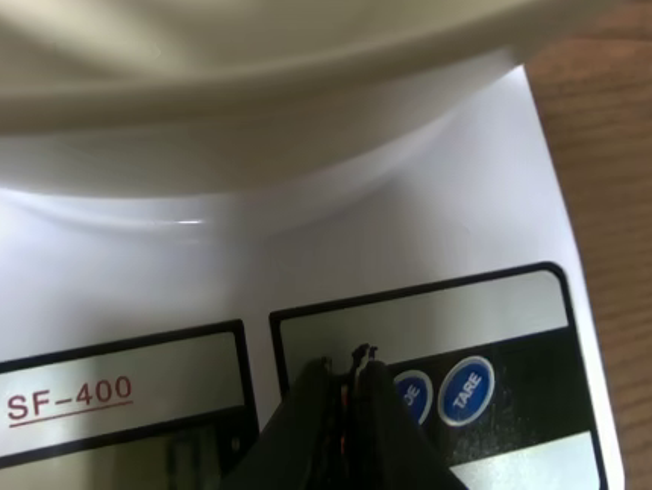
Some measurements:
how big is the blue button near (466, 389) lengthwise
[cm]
1.6 centimetres

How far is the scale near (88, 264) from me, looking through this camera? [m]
0.099 metres

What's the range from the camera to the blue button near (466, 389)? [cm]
10.7 centimetres

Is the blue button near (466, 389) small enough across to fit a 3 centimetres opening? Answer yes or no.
yes

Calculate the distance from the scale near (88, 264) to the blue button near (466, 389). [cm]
8.3 centimetres

